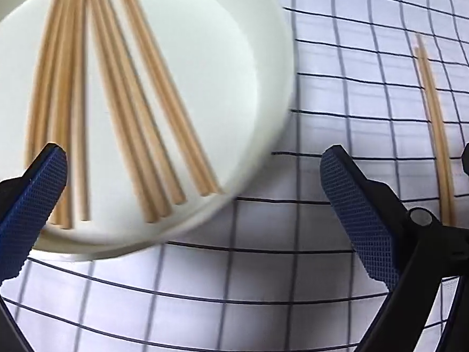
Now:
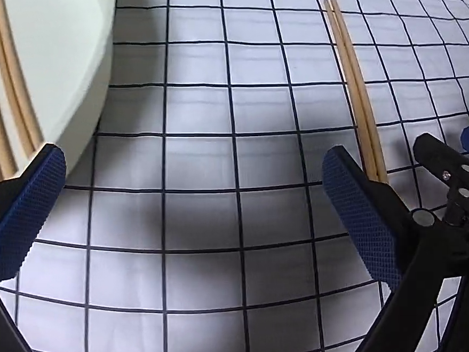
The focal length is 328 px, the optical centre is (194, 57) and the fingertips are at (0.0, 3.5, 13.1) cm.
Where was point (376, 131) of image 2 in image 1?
[450, 163]
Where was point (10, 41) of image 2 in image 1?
[157, 53]
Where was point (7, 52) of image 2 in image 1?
[157, 64]
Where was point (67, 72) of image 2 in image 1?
[222, 93]
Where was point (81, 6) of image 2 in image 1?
[225, 30]
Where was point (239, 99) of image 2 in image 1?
[355, 128]
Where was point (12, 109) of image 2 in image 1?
[169, 121]
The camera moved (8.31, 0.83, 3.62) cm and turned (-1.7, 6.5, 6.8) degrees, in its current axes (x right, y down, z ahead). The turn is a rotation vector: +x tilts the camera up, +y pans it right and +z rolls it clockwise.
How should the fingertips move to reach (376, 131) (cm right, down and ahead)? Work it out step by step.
Same point in image 1: (450, 163)
Lens distortion: too large to triangulate
Depth by eye ≈ 21.9 cm
Right of the camera ≈ 14.0 cm
Down from the camera ≈ 5.7 cm
Offset = (right, down, depth) − fingertips = (14.0, 5.7, 21.9) − (0.0, 3.5, 13.1) = (14.0, 2.2, 8.8) cm
Between the fingers? no
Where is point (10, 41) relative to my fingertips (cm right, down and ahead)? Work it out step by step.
Same point in image 1: (157, 53)
Lens distortion: too large to triangulate
Depth by eye ≈ 22.6 cm
Right of the camera ≈ -14.3 cm
Down from the camera ≈ -1.2 cm
Offset = (right, down, depth) − fingertips = (-14.3, -1.2, 22.6) − (0.0, 3.5, 13.1) = (-14.3, -4.7, 9.5) cm
Between the fingers? no
